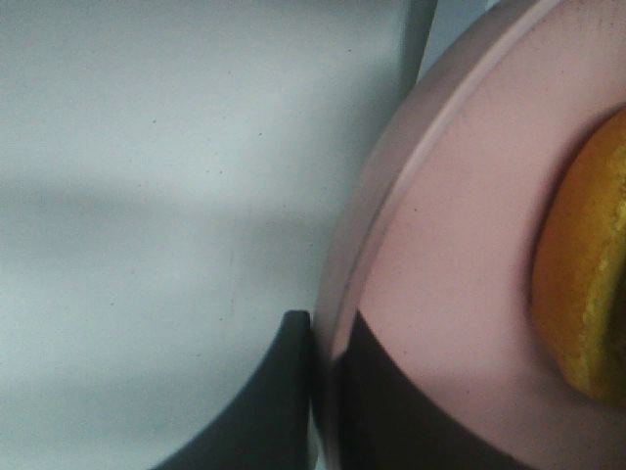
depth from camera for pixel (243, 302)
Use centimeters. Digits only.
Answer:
20.1
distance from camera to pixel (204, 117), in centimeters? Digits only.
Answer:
17.7
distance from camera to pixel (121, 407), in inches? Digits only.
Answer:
7.2
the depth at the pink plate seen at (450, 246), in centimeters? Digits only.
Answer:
12.6
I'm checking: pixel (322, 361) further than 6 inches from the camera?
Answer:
No.
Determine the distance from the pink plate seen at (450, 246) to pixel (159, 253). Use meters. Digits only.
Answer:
0.105
